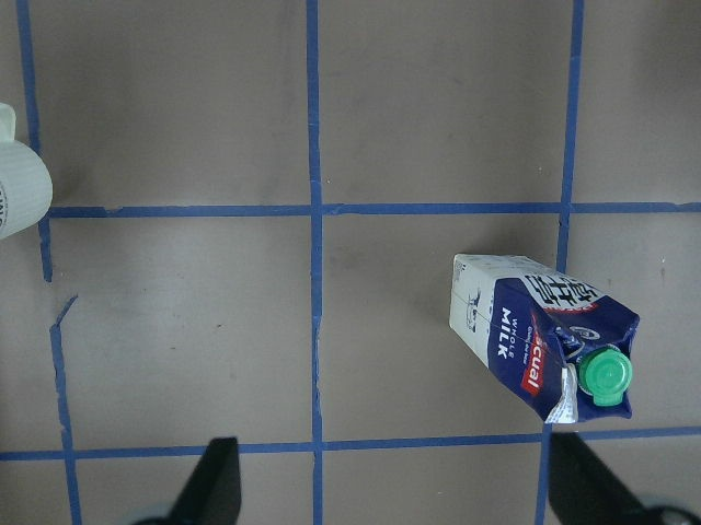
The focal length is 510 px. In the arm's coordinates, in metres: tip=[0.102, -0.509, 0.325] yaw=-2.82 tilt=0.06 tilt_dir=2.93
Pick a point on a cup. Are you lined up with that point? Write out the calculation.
Cup: at (25, 181)
Spot straight below the gripper: (347, 280)
Offset right in the image ~ -0.250 m
Offset up in the image ~ 0.096 m
Image right, in the arm's axes = (cos(yaw), sin(yaw)) = (cos(-2.82), sin(-2.82)) = (-0.949, -0.316)
Image up, in the arm's axes = (-sin(yaw), cos(yaw)) = (0.316, -0.949)
Move = offset right * image right + offset up * image up = -0.250 * (-0.949, -0.316) + 0.096 * (0.316, -0.949) = (0.268, -0.012) m
Target = tip + move = (0.102, -0.509) + (0.268, -0.012) = (0.370, -0.521) m
Distance to move = sqrt(0.268**2 + (-0.012)**2) = 0.268 m
Lined up (within 0.02 m)? 0.268 >= 0.02, so no
